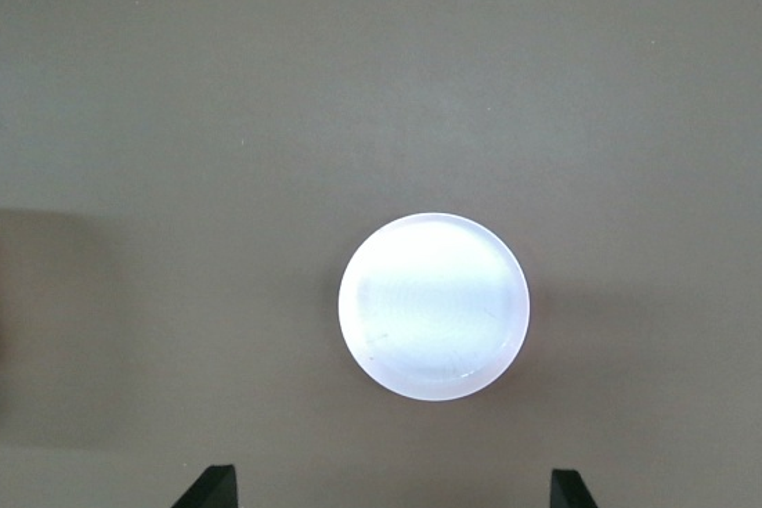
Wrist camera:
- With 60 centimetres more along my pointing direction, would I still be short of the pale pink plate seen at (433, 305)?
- no
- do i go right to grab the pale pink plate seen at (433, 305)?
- yes
